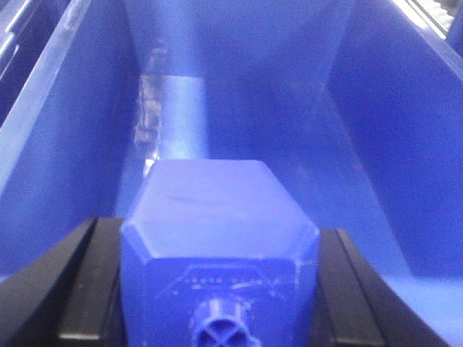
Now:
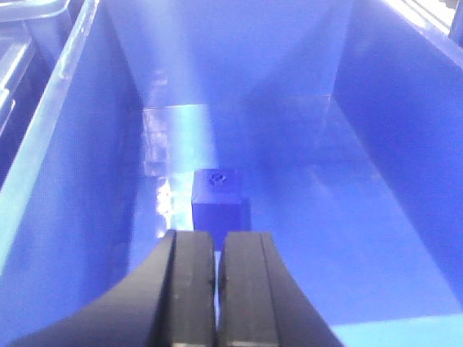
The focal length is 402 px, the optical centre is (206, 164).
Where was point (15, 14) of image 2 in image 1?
out of view
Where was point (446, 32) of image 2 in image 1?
[442, 36]
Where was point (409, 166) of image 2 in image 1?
[390, 158]
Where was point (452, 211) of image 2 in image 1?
[423, 203]
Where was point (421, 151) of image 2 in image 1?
[403, 145]
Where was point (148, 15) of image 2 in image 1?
out of view
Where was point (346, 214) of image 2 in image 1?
[324, 198]
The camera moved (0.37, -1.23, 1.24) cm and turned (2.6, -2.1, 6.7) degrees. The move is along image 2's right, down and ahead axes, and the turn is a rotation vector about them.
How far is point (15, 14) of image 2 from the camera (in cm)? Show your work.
Same point in image 1: out of view, so can't triangulate
Estimated depth ≈ 40.4 cm
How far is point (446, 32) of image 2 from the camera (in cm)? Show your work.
Same point in image 1: (442, 36)
Lens distortion: small
With the camera's turn undone = (442, 36) rotated by (-2.6, 2.1, -6.7) degrees = (443, 26)
Parallax in y = 26 - 32 = -6 px, too small to triangulate
Estimated depth ≈ 54.2 cm
